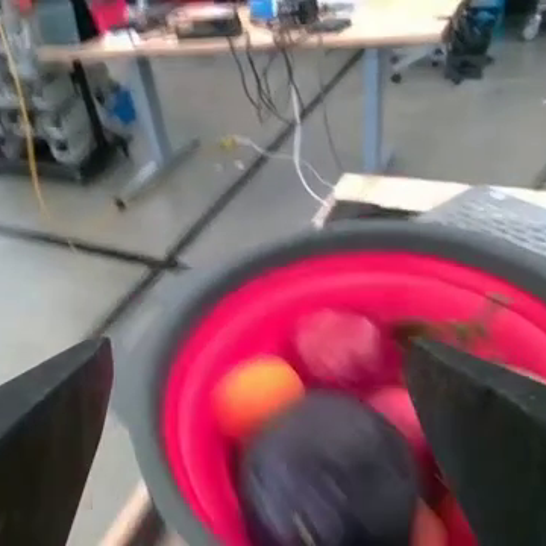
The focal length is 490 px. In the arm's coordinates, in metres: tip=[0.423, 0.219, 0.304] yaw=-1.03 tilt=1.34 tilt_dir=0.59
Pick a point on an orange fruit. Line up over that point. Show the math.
Orange fruit: pixel (260, 387)
Spot straight below the gripper: (292, 535)
Error right in the picture ≈ -0.006 m
Error up in the picture ≈ 0.075 m
Picture right, in the arm's axes = (cos(yaw), sin(yaw)) = (cos(-1.03), sin(-1.03)) = (0.515, -0.857)
Picture up, in the arm's axes = (-sin(yaw), cos(yaw)) = (0.857, 0.515)
Move = error right × picture right + error up × picture up = -0.006 × (0.515, -0.857) + 0.075 × (0.857, 0.515) = (0.061, 0.044) m
New position = tip + move = (0.423, 0.219) + (0.061, 0.044) = (0.484, 0.263) m
Distance to move = √(0.061² + 0.044²) = 0.075 m
Lined up before moving (within 0.02 m)? 0.075 ≥ 0.02, so no
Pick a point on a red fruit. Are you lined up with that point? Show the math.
Red fruit: pixel (337, 335)
Spot straight below the gripper: (292, 535)
Error right in the picture ≈ 0.033 m
Error up in the picture ≈ 0.106 m
Picture right, in the arm's axes = (cos(yaw), sin(yaw)) = (cos(-1.03), sin(-1.03)) = (0.515, -0.857)
Picture up, in the arm's axes = (-sin(yaw), cos(yaw)) = (0.857, 0.515)
Move = error right × picture right + error up × picture up = 0.033 × (0.515, -0.857) + 0.106 × (0.857, 0.515) = (0.108, 0.026) m
New position = tip + move = (0.423, 0.219) + (0.108, 0.026) = (0.531, 0.245) m
Distance to move = √(0.108² + 0.026²) = 0.111 m
Lined up (within 0.02 m)? 0.111 ≥ 0.02, so no
